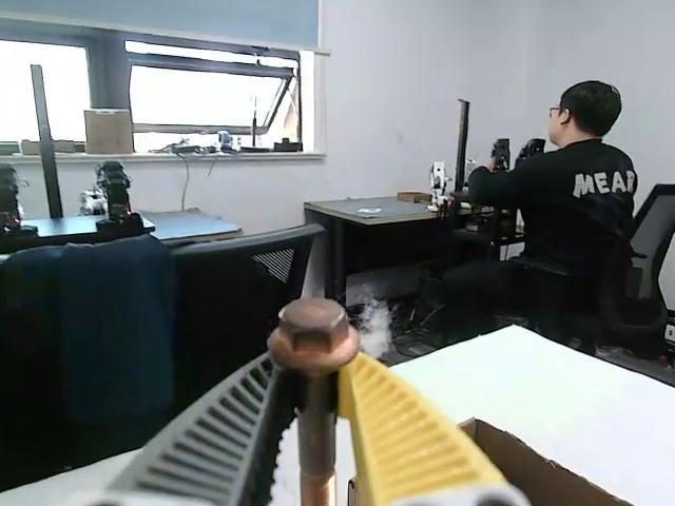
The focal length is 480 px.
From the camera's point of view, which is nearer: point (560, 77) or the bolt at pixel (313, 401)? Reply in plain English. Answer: The nearer one is the bolt at pixel (313, 401).
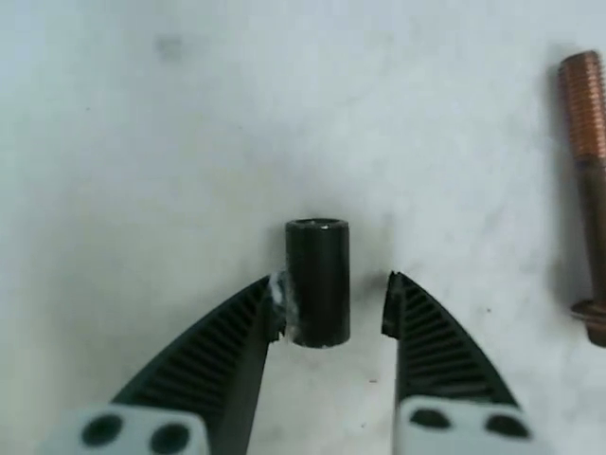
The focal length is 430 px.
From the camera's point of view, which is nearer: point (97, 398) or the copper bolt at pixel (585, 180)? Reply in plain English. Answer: The nearer one is the copper bolt at pixel (585, 180).
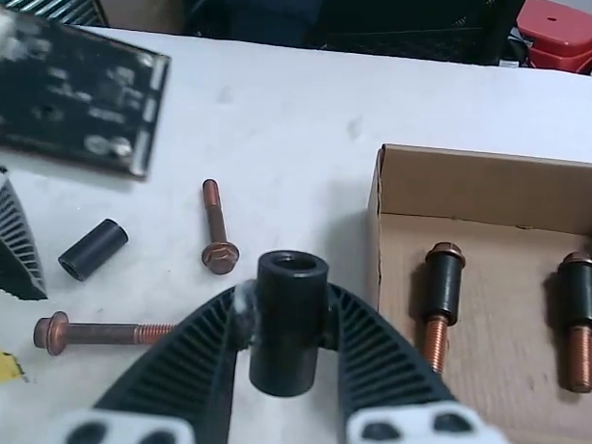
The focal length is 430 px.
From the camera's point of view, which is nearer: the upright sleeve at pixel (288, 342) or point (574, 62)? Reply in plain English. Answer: The nearer one is the upright sleeve at pixel (288, 342).
